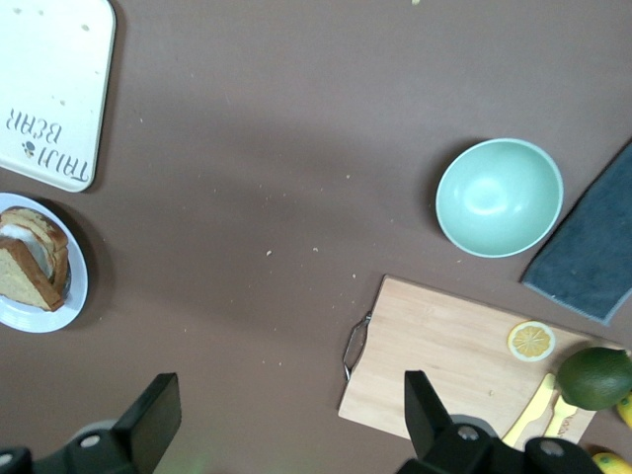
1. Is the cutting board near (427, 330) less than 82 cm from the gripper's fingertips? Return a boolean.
True
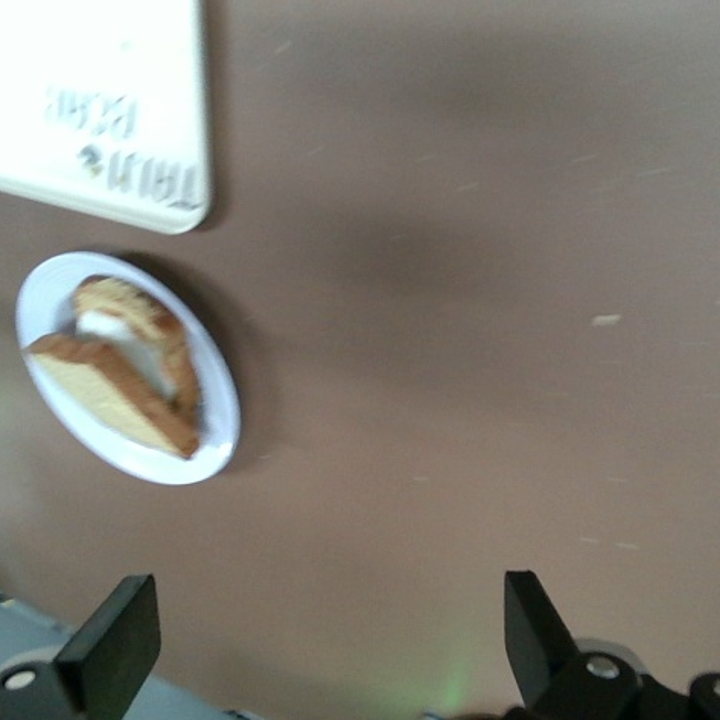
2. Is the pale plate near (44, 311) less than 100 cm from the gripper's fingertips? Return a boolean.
True
